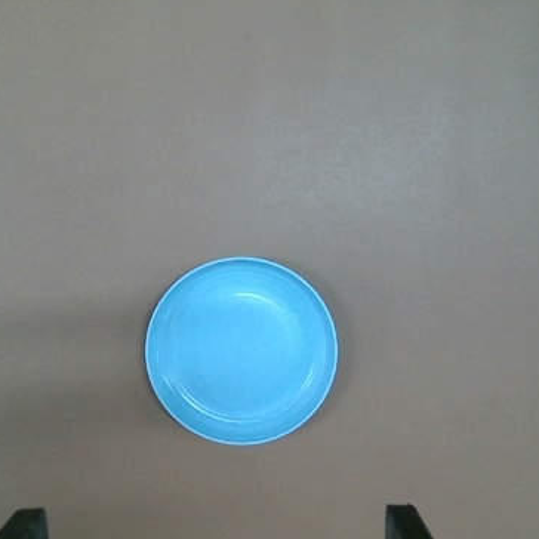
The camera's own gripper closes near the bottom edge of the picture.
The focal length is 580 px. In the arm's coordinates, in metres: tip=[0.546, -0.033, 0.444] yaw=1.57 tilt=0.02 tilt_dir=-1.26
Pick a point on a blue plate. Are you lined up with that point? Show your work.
Blue plate: pixel (242, 347)
Spot straight below the gripper: (251, 311)
Gap right in the image ≈ -0.011 m
Gap up in the image ≈ -0.038 m
Image right, in the arm's axes = (cos(yaw), sin(yaw)) = (cos(1.57), sin(1.57)) = (0.001, 1.000)
Image up, in the arm's axes = (-sin(yaw), cos(yaw)) = (-1.000, 0.001)
Move = gap right × image right + gap up × image up = -0.011 × (0.001, 1.000) + (-0.038) × (-1.000, 0.001) = (0.038, -0.011) m
Goal = tip + move = (0.546, -0.033) + (0.038, -0.011) = (0.584, -0.044) m
Length of the move = √(0.038² + (-0.011)²) = 0.040 m
Lined up (within 0.02 m)? 0.040 ≥ 0.02, so no
